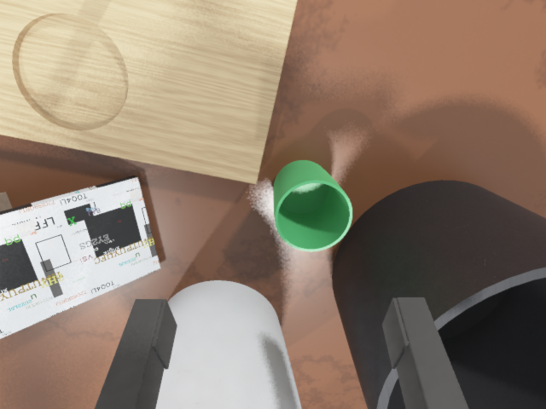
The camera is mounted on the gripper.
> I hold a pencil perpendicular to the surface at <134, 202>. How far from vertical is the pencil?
36 deg
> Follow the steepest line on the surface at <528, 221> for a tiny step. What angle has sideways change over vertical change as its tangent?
1 deg
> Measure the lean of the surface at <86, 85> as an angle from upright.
90 deg
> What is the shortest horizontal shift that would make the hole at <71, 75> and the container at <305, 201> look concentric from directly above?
4.8 inches
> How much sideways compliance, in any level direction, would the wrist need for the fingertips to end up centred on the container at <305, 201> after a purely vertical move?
0.8 inches
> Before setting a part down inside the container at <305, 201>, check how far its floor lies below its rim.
1.5 inches
